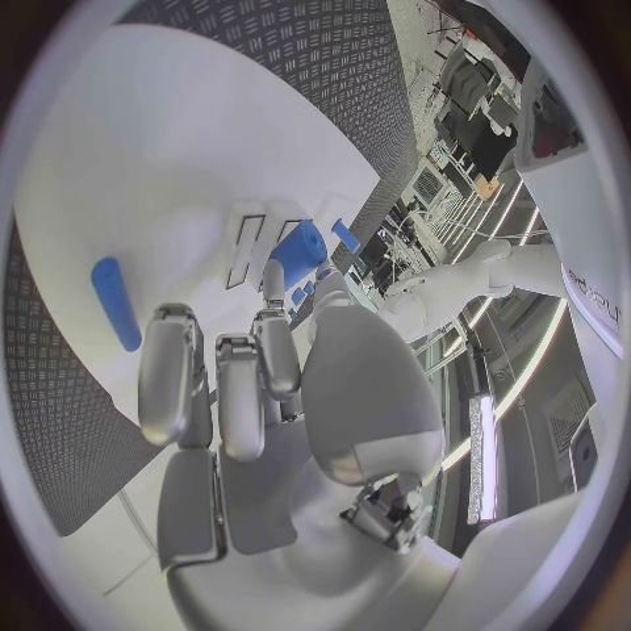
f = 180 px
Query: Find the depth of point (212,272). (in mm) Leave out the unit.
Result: 124
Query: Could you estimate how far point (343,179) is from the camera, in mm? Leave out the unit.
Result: 181
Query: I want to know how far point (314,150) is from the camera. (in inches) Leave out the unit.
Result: 4.7
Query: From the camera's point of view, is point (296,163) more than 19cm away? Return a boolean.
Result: False
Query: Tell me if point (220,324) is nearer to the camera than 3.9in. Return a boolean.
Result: False
